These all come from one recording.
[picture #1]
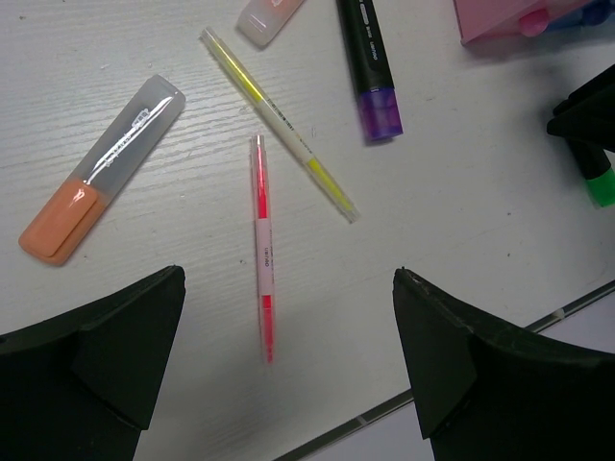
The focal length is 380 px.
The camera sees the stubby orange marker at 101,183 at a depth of 20 centimetres.
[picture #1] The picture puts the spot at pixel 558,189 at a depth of 34 centimetres.
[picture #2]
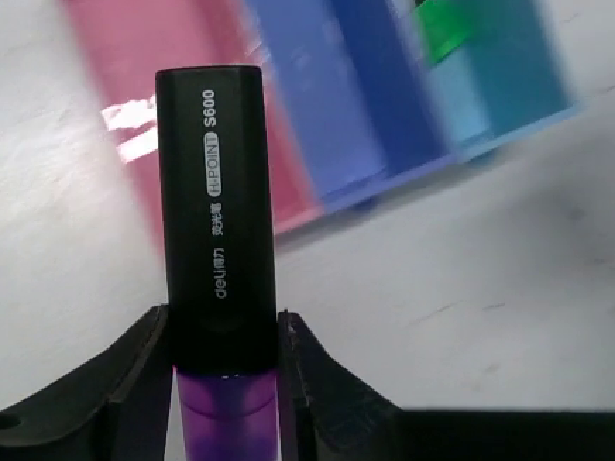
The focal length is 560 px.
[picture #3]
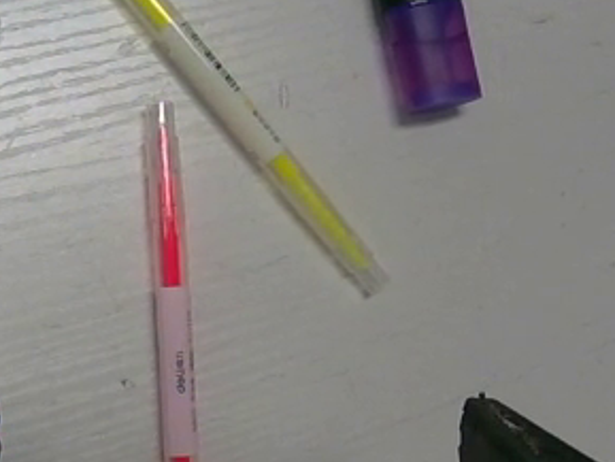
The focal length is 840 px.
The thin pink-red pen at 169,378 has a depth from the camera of 23 centimetres.
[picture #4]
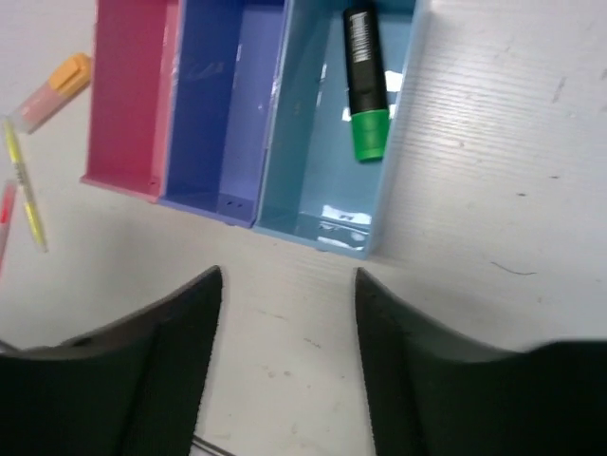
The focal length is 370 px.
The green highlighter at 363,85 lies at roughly 25 centimetres from the camera.
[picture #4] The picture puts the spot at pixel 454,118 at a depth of 26 centimetres.
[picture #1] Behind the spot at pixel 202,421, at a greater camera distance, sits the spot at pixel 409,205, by 5 centimetres.
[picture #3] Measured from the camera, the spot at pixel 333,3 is 27 centimetres away.
